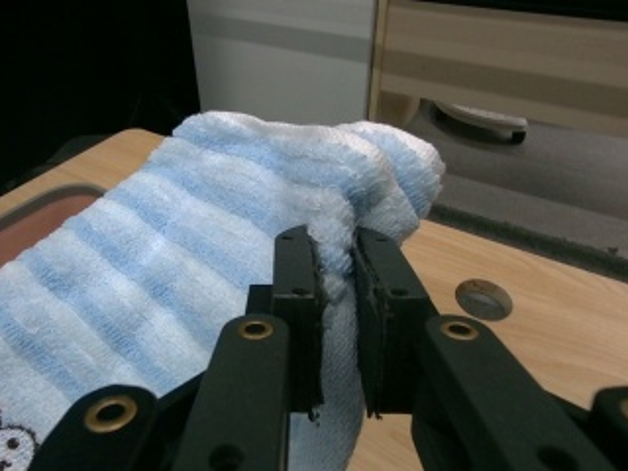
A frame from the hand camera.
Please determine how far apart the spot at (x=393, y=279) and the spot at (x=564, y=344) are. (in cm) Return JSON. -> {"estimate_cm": 34}
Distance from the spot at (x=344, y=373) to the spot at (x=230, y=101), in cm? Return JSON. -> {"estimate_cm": 166}
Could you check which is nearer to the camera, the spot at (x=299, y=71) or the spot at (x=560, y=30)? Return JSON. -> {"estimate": "spot at (x=560, y=30)"}
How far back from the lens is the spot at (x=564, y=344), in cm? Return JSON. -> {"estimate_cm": 36}
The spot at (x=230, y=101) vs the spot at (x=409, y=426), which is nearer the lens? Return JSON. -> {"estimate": "spot at (x=409, y=426)"}
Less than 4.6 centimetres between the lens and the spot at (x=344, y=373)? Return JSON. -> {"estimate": false}
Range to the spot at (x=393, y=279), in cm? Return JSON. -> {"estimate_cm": 8}
